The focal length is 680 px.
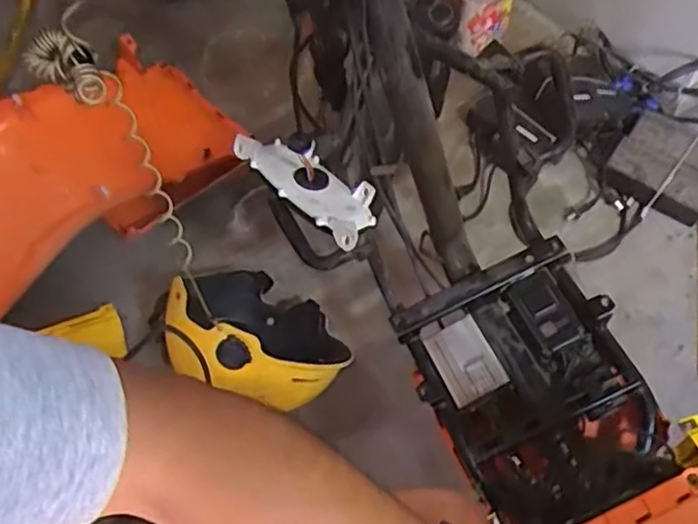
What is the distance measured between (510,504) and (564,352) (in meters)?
0.181

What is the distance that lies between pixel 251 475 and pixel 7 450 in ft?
0.315

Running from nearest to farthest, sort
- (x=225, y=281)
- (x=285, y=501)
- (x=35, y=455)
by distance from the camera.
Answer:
1. (x=35, y=455)
2. (x=285, y=501)
3. (x=225, y=281)

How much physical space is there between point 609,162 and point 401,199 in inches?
14.25

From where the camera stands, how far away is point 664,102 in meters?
1.223

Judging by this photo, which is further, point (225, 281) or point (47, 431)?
point (225, 281)

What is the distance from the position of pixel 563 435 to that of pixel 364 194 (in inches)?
14.48

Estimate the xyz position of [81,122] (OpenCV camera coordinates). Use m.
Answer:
(-0.375, -0.195, 0.961)

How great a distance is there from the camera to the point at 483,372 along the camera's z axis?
0.755 m

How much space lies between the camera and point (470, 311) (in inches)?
32.28

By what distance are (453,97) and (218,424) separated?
107.9 cm

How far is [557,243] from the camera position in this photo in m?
0.803

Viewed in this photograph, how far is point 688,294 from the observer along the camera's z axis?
3.469 feet

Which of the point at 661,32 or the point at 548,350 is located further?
the point at 661,32

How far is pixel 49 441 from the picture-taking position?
259mm

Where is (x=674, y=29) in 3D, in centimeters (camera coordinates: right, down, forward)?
(55.7, -39.8, 114.5)

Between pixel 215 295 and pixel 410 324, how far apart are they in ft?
1.030

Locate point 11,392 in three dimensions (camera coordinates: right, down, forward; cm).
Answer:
(-12.5, 4.8, 25.6)

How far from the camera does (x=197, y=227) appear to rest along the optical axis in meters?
1.092

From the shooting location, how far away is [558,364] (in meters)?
0.774

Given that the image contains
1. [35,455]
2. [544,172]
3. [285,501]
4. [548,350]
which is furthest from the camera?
[544,172]

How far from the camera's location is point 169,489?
289 millimetres

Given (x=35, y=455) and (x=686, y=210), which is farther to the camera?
(x=686, y=210)
